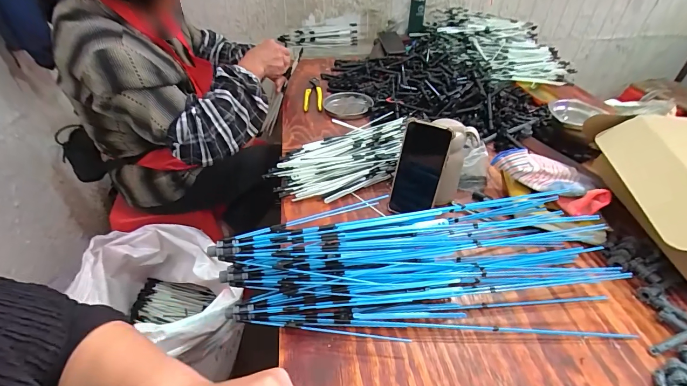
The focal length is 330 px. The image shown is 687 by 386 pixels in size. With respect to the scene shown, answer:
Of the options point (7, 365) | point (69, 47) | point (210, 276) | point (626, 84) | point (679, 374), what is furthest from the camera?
point (626, 84)

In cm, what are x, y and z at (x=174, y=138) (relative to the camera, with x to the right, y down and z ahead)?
(-33.0, -10.6, 65.2)

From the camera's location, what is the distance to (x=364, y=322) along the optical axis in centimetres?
42.1

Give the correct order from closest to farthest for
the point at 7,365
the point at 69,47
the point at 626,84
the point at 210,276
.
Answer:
1. the point at 7,365
2. the point at 69,47
3. the point at 210,276
4. the point at 626,84

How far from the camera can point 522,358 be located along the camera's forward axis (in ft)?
1.321

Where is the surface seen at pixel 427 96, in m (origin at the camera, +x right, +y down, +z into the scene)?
(0.211, -0.244, 0.839)

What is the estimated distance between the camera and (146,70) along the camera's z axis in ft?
2.005

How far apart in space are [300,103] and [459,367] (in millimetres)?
725

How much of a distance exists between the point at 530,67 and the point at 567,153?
0.450 metres

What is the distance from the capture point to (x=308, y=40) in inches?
51.51

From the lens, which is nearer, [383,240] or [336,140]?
[383,240]

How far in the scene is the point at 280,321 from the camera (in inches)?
16.42

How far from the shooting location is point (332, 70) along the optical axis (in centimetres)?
108.7

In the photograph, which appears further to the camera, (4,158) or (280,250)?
(4,158)

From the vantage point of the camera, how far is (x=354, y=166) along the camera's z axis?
0.633 m

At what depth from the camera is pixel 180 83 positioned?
2.208 feet

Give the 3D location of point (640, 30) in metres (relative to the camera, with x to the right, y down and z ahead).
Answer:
(1.460, -0.800, 1.637)

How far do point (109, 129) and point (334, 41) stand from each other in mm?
887

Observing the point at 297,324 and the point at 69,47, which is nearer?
the point at 297,324

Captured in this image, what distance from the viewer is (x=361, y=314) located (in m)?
0.423

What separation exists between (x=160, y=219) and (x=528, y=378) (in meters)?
0.917

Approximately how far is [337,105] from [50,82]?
0.849m

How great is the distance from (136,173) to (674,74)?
8.363 feet
